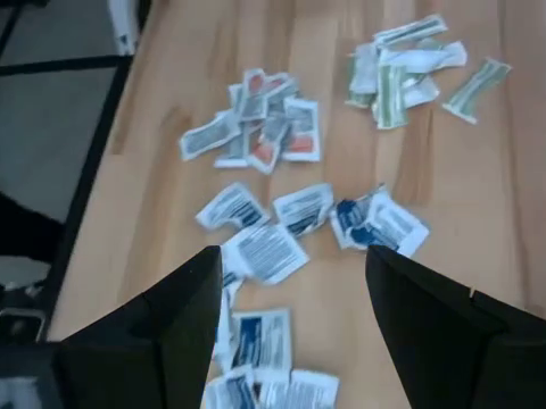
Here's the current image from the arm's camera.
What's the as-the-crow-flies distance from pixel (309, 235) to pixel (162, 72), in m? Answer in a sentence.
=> The distance of pixel (309, 235) from pixel (162, 72) is about 0.247 m.
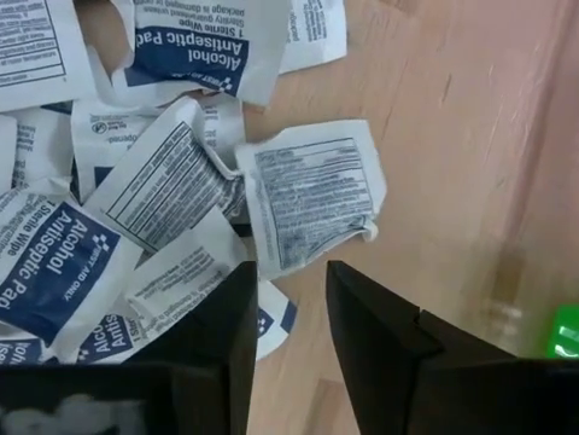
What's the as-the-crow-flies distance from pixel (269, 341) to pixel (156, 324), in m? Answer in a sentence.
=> The distance of pixel (269, 341) from pixel (156, 324) is about 0.037 m.
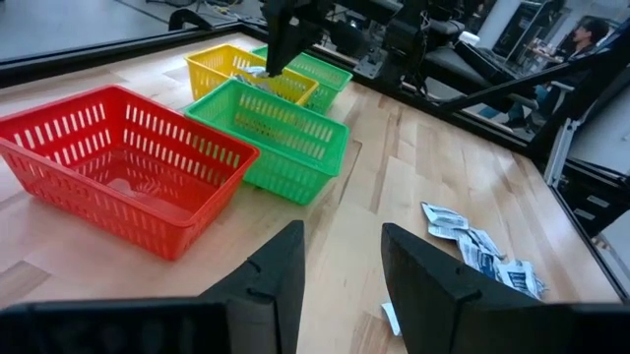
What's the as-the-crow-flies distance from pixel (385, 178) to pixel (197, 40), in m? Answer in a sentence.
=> The distance of pixel (385, 178) from pixel (197, 40) is about 0.468 m.
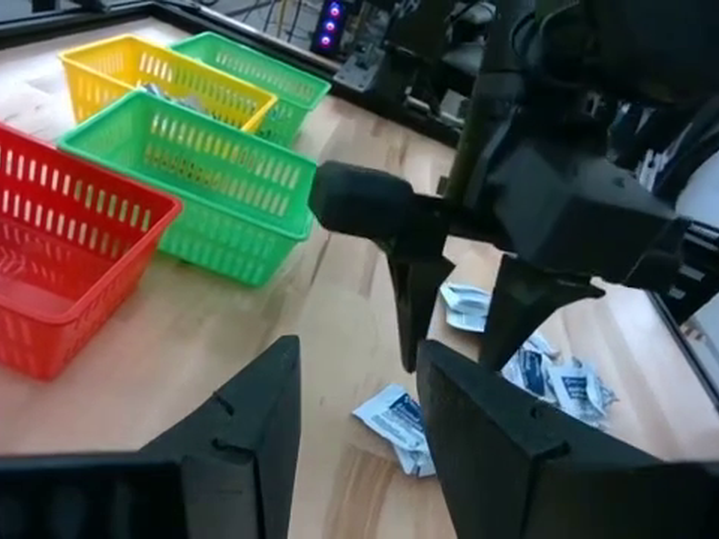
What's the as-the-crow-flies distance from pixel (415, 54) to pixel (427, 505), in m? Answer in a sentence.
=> The distance of pixel (415, 54) from pixel (427, 505) is about 0.620 m.
